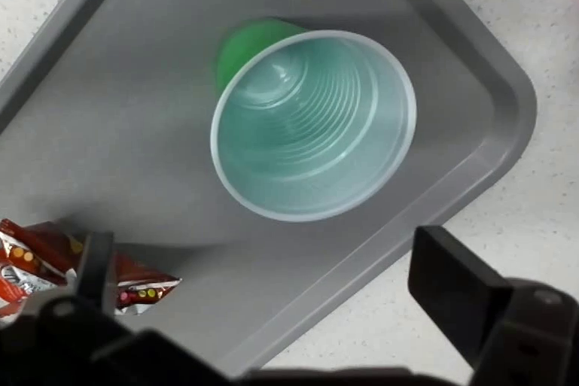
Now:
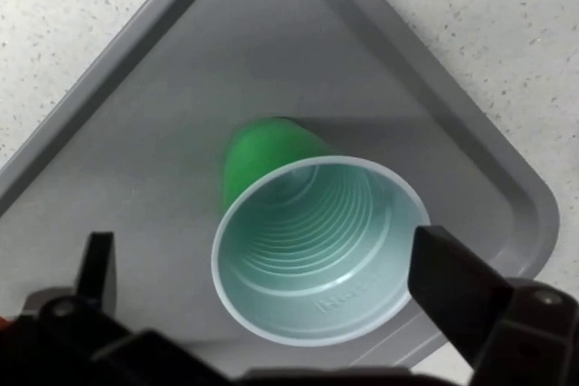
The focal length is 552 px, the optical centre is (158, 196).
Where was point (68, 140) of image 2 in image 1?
[63, 51]
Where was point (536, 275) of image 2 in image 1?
[514, 164]
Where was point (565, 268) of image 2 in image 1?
[543, 157]
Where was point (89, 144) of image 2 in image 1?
[85, 54]
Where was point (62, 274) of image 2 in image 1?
[65, 186]
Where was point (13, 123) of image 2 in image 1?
[8, 36]
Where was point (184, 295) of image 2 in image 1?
[183, 202]
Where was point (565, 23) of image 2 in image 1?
out of view
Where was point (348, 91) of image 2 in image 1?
out of view
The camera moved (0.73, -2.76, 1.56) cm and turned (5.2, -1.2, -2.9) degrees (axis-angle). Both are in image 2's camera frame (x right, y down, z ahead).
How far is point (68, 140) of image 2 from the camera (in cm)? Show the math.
Same point in image 1: (63, 51)
Lens distortion: small
Corrected for the turn = (63, 51) rotated by (-5.2, 1.2, 2.9) degrees = (83, 100)
Parallax in y = 100 − 140 = -40 px
Pixels from centre = 100 − 196 = -96 px
Depth = (focal length × move down − pixels from centre × move ahead) / parallax = (552 × (-2.76) − (-96) × 1.56) / (-40) = (-1523.52 − (-149.76)) / (-40) = -1373.76 / (-40) = 34.3 cm
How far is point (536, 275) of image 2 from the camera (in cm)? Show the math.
Same point in image 1: (514, 164)
Lens distortion: small
Corrected for the turn = (514, 164) rotated by (-5.2, 1.2, 2.9) degrees = (531, 233)
Parallax in y = 233 − 275 = -42 px
Pixels from centre = 233 − 196 = 37 px
Depth = (focal length × move down − pixels from centre × move ahead) / parallax = (552 × (-2.76) − 37 × 1.56) / (-42) = (-1523.52 − 57.72) / (-42) = -1581.24 / (-42) = 37.6 cm
